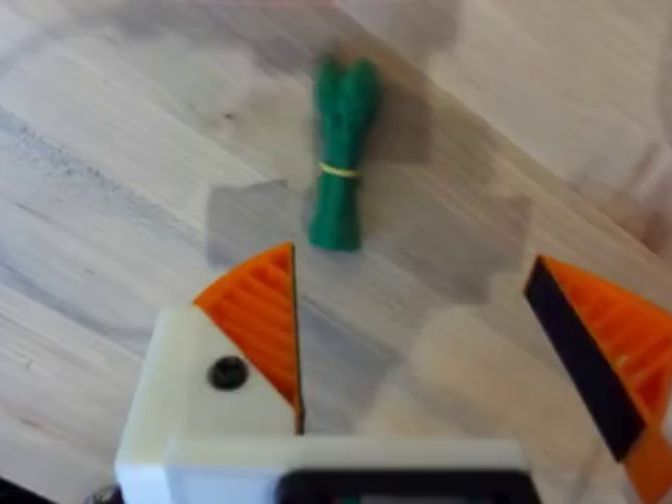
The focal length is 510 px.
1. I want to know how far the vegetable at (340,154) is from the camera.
About 259 mm
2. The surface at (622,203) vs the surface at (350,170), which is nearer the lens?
The surface at (350,170)
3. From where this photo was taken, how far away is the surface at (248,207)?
About 285 mm
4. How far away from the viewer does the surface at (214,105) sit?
About 266 mm
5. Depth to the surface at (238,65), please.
About 261 mm
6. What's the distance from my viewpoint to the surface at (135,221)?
About 280 mm
